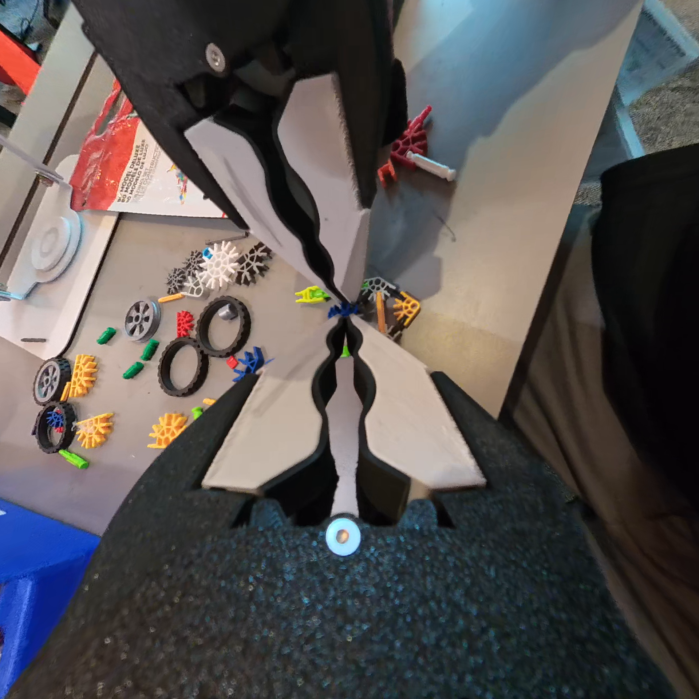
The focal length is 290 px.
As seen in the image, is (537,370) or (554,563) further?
(537,370)

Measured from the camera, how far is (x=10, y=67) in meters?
2.097

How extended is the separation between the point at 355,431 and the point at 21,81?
3715 millimetres

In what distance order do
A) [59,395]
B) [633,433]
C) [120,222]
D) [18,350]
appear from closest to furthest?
[633,433]
[59,395]
[120,222]
[18,350]

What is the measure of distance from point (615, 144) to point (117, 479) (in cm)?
86.2

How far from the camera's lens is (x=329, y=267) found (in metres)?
0.153

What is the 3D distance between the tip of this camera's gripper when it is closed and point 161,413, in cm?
16.8

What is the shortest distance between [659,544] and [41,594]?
36.5cm

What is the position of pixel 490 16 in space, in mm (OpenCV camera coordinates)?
(87, -204, 180)

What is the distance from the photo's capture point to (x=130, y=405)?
0.766 feet

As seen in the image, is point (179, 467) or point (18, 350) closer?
point (179, 467)

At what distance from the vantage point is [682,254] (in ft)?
0.516

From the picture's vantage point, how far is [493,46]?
0.577 ft

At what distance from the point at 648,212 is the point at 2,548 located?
451 millimetres

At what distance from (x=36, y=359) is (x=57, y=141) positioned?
305 millimetres

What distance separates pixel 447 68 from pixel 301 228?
15.6 cm

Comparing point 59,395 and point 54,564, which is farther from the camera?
point 59,395

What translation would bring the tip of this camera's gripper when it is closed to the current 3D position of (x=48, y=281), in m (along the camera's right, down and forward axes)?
(-0.314, -0.055, 0.154)

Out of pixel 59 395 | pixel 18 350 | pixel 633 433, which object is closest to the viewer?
pixel 633 433

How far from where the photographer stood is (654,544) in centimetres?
18.4

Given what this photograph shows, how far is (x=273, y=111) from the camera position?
0.118 m

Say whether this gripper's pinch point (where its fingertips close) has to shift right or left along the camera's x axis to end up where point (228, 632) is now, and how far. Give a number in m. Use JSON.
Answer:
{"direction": "left", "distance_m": 0.017}

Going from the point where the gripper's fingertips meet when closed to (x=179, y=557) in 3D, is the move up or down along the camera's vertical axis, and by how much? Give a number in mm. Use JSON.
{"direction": "down", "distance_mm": 52}

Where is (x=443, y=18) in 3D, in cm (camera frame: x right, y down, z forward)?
(6.2, -21.9, 19.3)

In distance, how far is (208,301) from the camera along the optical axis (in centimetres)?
22.4

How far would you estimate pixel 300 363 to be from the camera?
101 mm

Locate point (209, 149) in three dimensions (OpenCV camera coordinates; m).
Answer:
(-0.053, -0.075, 0.110)
